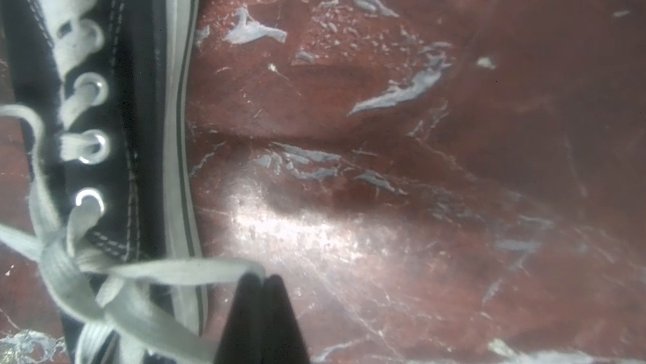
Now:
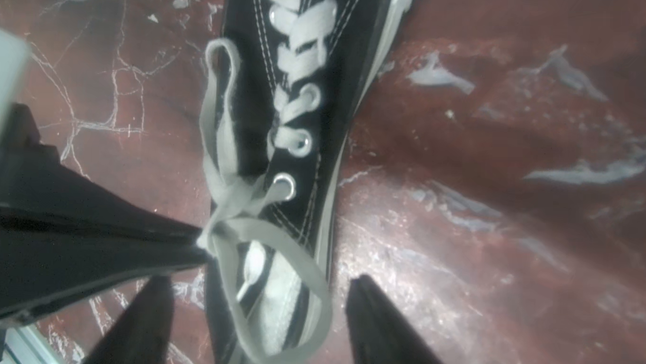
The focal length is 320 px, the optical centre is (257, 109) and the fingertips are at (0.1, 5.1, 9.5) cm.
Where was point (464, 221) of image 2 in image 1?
[311, 174]
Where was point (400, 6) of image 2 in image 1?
out of view
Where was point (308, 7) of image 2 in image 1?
out of view
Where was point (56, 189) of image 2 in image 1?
out of view
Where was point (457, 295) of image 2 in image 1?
[322, 250]
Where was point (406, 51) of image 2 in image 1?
[217, 11]
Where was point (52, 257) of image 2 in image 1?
out of view
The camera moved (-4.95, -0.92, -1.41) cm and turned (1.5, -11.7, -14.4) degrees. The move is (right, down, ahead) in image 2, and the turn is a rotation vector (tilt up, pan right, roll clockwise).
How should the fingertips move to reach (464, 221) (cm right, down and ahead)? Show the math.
In image 1: (311, 174)
Lens distortion: small
Without the rotation = (311, 174) rotated by (-1.5, 11.7, 14.4) degrees = (361, 207)
Shift in x = 361 - 464 = -103 px
Pixels from centre = 361 - 257 = 104 px
Depth = (focal length * move right - pixels from centre * move ahead) / shift = (320 * (-4.95) - 104 * (-1.41)) / (-103) = (-1584 - (-146.64)) / (-103) = -1437.36 / (-103) = 14.0 cm
Right of the camera ~ 9.1 cm
Down from the camera ~ 4.6 cm
From the fingertips = (right, down, depth) - fingertips = (9.1, 4.6, 14.0) - (0.1, 5.1, 9.5) = (9.0, -0.5, 4.5) cm
Would the fingertips close on that exact spot? no
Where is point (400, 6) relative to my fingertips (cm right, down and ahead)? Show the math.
In image 1: out of view, so can't triangulate
Estimated depth ~ 13.0 cm
Right of the camera ~ 5.8 cm
Down from the camera ~ -3.9 cm
From the fingertips = (right, down, depth) - fingertips = (5.8, -3.9, 13.0) - (0.1, 5.1, 9.5) = (5.7, -9.0, 3.5) cm
Would the fingertips close on that exact spot? no
